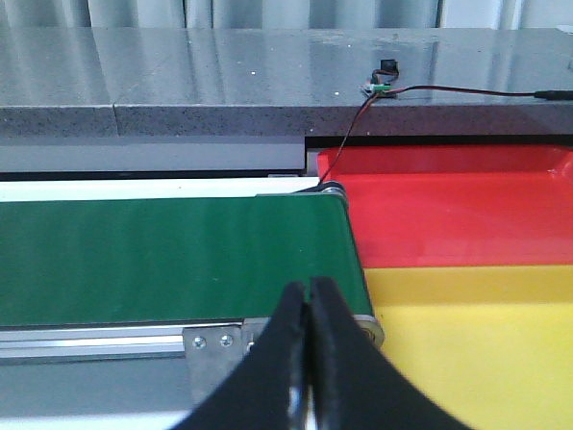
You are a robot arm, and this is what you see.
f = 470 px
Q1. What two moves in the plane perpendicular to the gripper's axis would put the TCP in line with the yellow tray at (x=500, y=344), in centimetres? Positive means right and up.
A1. [+14, -16]

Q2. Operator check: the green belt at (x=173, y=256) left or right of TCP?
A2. left

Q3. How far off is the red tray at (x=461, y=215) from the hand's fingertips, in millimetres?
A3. 434

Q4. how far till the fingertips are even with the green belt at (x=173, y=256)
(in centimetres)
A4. 19

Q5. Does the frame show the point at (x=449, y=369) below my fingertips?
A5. yes

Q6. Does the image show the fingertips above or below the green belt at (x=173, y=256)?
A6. below

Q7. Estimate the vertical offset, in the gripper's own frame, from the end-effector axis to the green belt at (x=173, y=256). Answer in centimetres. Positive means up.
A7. -9

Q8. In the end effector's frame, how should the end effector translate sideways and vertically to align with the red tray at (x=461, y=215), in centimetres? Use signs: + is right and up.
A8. [+17, -14]

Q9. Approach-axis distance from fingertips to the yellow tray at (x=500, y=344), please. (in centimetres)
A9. 19

